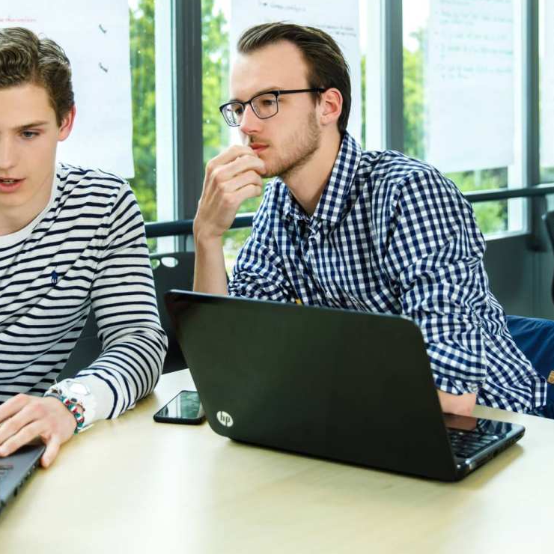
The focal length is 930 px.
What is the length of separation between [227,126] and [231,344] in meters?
1.73

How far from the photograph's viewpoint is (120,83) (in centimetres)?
248

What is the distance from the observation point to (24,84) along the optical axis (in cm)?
165

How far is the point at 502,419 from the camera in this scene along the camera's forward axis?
4.70 ft

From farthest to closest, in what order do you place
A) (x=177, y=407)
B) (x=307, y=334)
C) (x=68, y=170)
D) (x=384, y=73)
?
(x=384, y=73) > (x=68, y=170) > (x=177, y=407) > (x=307, y=334)

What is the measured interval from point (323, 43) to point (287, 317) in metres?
1.08

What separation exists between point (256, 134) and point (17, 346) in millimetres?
664

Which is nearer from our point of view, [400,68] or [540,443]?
[540,443]

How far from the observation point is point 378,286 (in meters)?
1.87

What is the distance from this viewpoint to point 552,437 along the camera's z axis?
52.7 inches

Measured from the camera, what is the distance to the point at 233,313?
1197 mm

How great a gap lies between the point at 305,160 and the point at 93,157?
2.33 feet

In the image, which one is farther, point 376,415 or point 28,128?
point 28,128

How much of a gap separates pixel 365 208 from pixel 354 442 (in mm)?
765

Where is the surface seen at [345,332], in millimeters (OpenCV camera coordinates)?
(81, 65, 1104)

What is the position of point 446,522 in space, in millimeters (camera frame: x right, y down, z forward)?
(190, 275, 1041)

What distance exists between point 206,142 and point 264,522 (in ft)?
6.14

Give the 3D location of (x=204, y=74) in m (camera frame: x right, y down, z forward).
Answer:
(-0.21, -0.60, 2.76)

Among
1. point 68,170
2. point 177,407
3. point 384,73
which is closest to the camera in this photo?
point 177,407

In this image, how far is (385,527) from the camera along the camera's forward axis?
3.39ft

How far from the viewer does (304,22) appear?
9.94 ft

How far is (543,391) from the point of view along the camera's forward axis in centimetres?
180

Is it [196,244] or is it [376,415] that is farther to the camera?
[196,244]
